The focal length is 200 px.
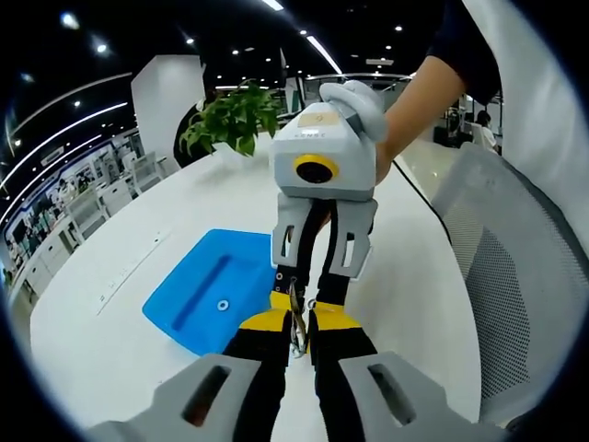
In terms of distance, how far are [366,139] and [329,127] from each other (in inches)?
1.31

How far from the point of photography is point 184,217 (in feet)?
1.473

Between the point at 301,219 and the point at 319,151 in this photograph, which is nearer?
the point at 319,151

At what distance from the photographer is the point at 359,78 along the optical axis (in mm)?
4346

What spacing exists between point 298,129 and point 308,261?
104 millimetres

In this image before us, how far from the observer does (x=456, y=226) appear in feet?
0.925

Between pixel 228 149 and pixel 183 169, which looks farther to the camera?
pixel 183 169

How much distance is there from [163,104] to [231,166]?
8.835ft

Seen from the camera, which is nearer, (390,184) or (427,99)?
(427,99)

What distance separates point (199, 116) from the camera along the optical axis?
2.053 ft

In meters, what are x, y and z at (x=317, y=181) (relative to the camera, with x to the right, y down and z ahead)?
(0.013, -0.026, 0.127)

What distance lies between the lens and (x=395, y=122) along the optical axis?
18.0 cm

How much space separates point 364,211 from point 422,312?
0.147m

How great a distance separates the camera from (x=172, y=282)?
0.666ft

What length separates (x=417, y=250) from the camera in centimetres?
25.6

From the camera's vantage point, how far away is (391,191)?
0.417 meters

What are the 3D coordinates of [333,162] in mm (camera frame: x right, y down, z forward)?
(21, -35, 110)
